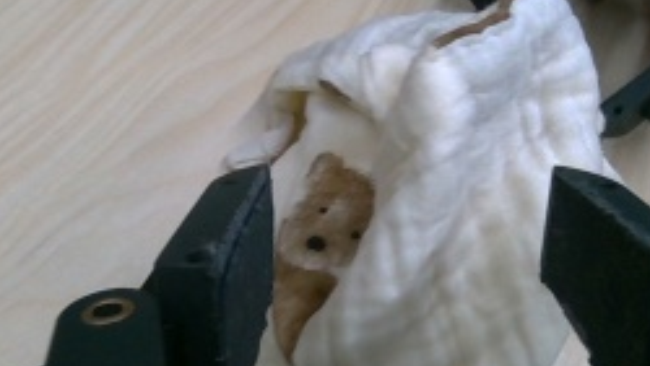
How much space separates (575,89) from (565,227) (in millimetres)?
54

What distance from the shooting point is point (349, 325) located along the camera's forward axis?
10.4 centimetres

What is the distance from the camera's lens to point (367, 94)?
0.447ft

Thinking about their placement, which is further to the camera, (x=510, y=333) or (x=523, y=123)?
(x=523, y=123)

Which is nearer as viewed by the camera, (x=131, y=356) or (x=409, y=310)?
(x=131, y=356)

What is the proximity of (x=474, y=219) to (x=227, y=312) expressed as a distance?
57mm

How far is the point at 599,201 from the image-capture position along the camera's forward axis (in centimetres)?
8.3

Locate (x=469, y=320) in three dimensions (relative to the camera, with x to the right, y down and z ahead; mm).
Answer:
(27, 26, 103)

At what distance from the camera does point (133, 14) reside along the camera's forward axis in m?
0.225

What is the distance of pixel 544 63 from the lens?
131 millimetres

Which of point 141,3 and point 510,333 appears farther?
point 141,3

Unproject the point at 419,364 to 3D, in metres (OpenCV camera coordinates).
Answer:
(0.018, 0.035, 0.107)

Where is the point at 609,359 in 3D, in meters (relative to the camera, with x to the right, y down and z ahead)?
(0.041, 0.025, 0.078)

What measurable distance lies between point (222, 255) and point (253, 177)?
0.026m

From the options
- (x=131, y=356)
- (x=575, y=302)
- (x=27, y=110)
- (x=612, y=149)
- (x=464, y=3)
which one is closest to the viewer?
(x=131, y=356)

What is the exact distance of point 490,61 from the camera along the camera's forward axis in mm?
117

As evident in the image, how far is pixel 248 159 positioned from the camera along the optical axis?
0.193 m

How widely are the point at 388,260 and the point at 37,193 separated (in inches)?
4.74

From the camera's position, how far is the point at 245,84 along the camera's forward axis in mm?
213

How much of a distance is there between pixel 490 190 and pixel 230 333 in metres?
0.063

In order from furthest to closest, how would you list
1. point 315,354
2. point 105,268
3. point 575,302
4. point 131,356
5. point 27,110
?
point 27,110
point 105,268
point 315,354
point 575,302
point 131,356

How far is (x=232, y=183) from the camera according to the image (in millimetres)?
98

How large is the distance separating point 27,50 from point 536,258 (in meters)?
0.188
